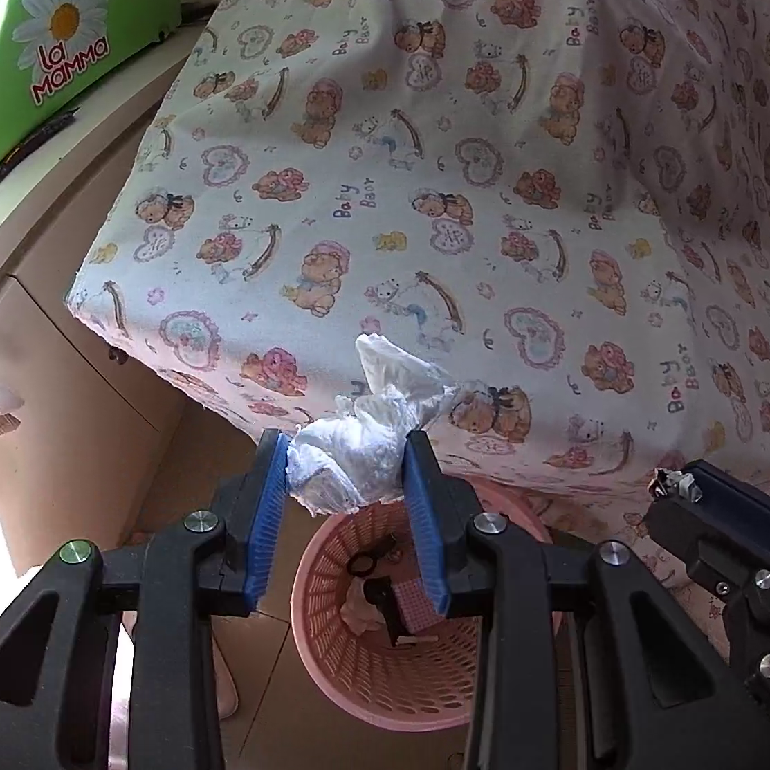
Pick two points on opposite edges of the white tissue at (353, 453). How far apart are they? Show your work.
True size ≈ 5.3 cm
Edge pixels: (322, 513), (408, 353)
Size in pixels = √((408 − 322)² + (513 − 353)²) = 182 px
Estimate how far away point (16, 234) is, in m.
0.23
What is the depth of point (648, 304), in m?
0.21
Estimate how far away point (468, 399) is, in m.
0.18
